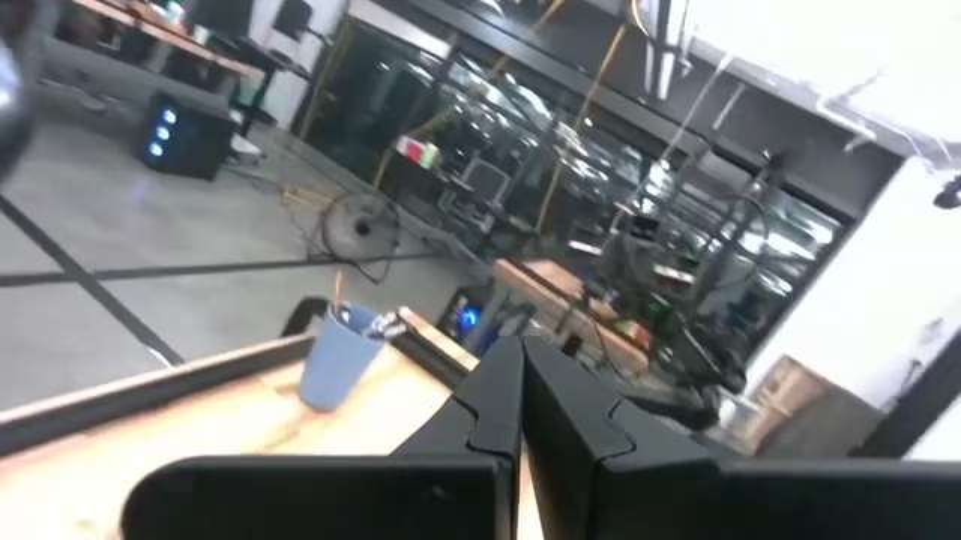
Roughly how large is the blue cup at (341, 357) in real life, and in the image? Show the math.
Real size ≈ 13.8 cm
Opposite edges: (318, 410), (364, 307)
Size in pixels = sqrt((364 - 318)^2 + (410 - 307)^2) = 113 px
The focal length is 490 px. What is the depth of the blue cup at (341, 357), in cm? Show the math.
Depth = focal length * real size / size in pixels = 490 * 13.8 / 113 = 59.8 cm
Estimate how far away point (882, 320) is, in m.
3.880
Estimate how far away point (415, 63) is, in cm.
486.6
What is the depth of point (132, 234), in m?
2.369
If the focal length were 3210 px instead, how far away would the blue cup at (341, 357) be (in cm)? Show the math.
Depth = focal length * real size / size in pixels = 3210 * 13.8 / 113 = 392.0 cm
